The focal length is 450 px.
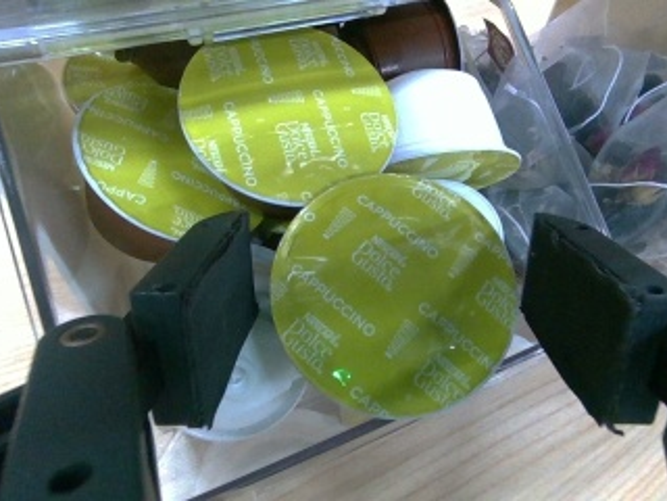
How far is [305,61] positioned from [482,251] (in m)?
0.07

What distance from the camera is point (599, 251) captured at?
0.07 m

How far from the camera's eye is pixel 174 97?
134 millimetres

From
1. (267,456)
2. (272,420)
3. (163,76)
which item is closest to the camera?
(272,420)

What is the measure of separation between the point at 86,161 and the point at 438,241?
0.275 ft

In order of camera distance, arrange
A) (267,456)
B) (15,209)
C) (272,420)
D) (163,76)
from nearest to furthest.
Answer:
1. (15,209)
2. (272,420)
3. (163,76)
4. (267,456)

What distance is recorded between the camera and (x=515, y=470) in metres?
0.16

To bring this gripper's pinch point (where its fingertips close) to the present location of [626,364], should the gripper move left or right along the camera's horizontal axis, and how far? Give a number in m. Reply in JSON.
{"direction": "right", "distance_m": 0.027}

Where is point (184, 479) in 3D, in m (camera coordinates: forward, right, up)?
(0.157, -0.051, -0.078)

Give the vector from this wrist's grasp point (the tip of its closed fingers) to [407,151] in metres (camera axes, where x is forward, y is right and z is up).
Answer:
(0.007, 0.003, 0.028)

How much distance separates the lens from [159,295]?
64 mm

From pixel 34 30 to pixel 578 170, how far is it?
147 millimetres

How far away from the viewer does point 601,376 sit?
0.07 m

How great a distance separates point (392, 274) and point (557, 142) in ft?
0.29

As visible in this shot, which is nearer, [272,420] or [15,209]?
[15,209]

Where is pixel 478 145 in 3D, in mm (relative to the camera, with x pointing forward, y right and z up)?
(119, 39, 28)

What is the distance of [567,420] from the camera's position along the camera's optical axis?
0.17 meters

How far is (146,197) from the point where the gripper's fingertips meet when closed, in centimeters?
6.4

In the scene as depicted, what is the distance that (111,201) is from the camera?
108 mm

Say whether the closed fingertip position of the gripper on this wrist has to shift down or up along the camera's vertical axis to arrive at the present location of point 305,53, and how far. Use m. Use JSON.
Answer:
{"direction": "up", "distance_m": 0.053}

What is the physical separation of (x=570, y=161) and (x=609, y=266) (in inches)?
3.50

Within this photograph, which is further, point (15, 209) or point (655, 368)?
point (15, 209)

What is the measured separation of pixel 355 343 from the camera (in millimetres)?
92

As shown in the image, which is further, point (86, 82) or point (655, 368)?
point (86, 82)

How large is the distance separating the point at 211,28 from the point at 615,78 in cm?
15.4

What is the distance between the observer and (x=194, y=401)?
0.07 meters

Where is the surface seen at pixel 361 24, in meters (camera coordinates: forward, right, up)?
(0.138, 0.009, 0.069)
